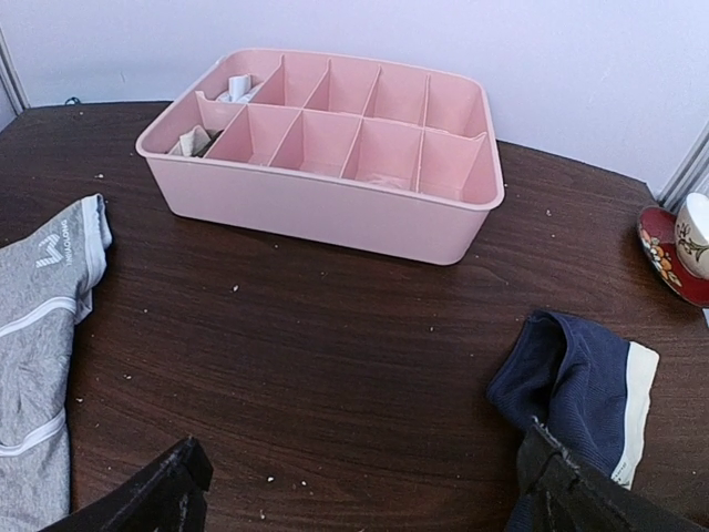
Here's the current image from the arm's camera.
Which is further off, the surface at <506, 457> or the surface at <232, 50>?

The surface at <232, 50>.

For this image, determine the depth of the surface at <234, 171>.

266 millimeters.

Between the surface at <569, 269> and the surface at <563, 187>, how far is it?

138 millimeters.

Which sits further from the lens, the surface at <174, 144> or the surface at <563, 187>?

The surface at <563, 187>.

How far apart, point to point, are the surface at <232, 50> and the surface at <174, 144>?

199 millimeters.

